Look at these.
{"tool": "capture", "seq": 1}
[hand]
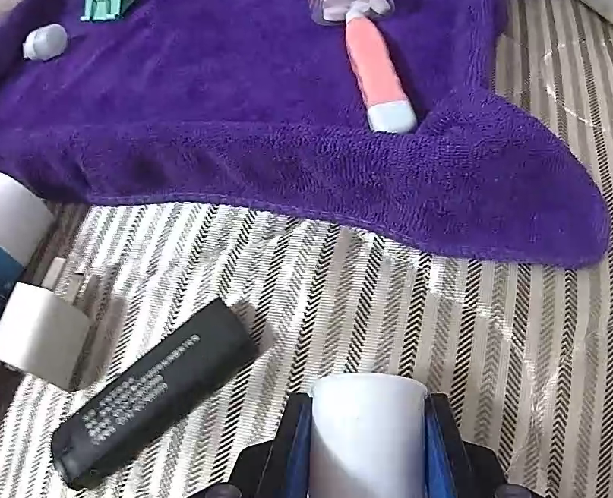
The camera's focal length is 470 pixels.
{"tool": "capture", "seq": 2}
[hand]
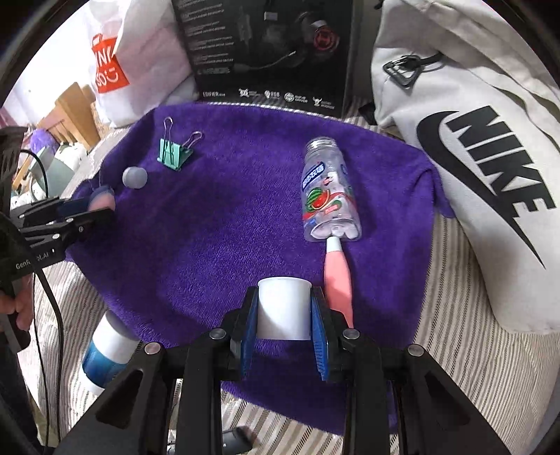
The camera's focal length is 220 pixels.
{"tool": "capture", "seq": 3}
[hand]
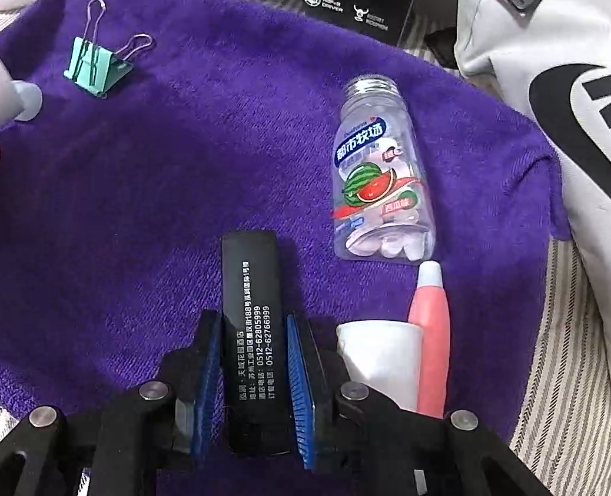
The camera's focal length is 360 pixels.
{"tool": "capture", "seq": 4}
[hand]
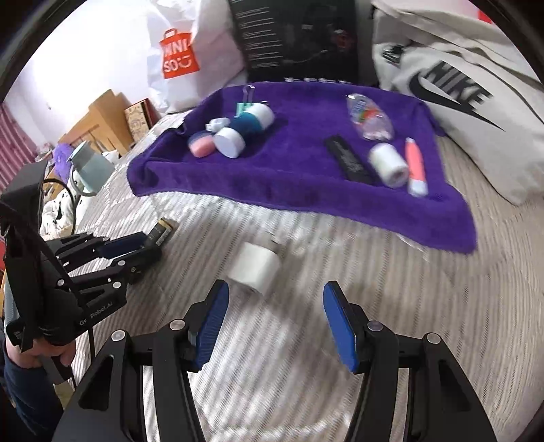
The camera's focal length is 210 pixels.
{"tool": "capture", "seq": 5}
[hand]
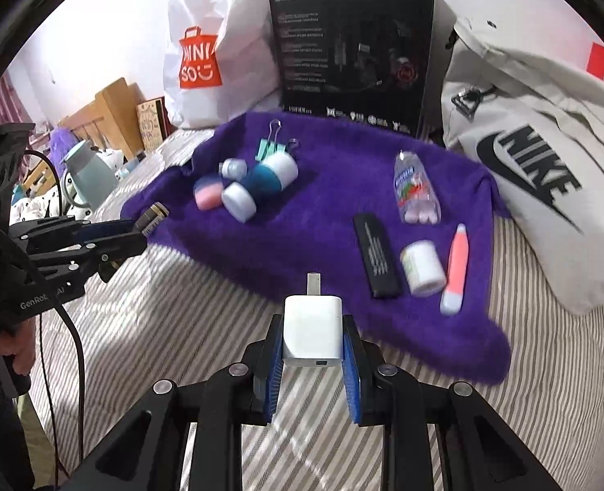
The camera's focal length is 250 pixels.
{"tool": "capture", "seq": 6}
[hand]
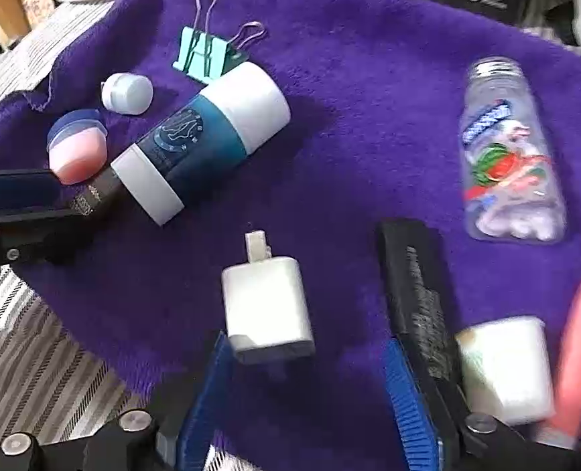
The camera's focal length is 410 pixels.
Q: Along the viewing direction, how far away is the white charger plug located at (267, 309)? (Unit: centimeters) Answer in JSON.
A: {"estimate_cm": 12}
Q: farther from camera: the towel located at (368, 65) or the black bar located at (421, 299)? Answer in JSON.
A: {"estimate": "towel"}
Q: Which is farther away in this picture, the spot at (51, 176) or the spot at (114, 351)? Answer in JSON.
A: {"estimate": "spot at (51, 176)"}
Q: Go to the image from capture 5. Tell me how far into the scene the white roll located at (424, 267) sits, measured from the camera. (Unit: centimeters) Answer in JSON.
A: {"estimate_cm": 16}
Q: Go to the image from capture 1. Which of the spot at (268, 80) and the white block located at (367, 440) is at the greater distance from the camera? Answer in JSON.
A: {"estimate": "spot at (268, 80)"}
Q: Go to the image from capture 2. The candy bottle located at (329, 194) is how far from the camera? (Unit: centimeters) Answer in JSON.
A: {"estimate_cm": 12}
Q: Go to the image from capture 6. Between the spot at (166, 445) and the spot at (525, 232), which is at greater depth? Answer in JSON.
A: {"estimate": "spot at (525, 232)"}
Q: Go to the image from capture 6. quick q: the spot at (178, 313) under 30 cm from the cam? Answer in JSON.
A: {"estimate": true}
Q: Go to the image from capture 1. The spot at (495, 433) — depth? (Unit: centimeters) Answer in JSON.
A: {"estimate_cm": 11}
